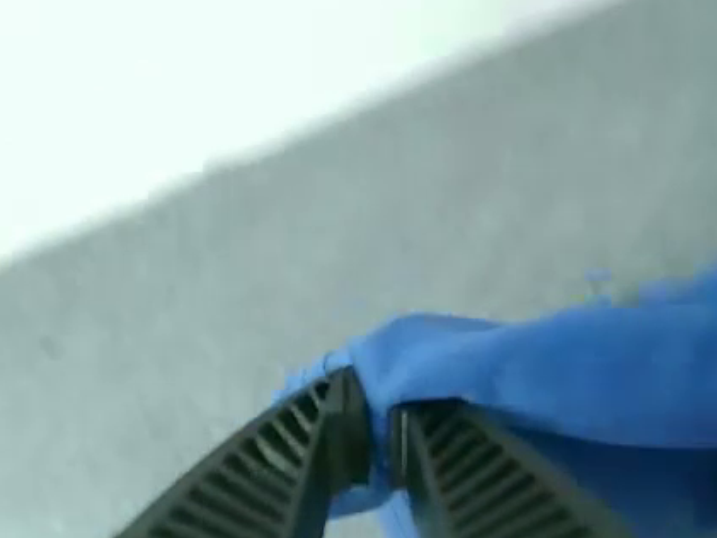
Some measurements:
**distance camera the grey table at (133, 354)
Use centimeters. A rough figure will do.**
50 cm

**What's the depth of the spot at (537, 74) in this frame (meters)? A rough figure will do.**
0.50 m

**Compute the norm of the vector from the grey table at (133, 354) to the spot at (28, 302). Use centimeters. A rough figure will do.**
11 cm

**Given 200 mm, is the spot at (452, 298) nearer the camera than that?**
no

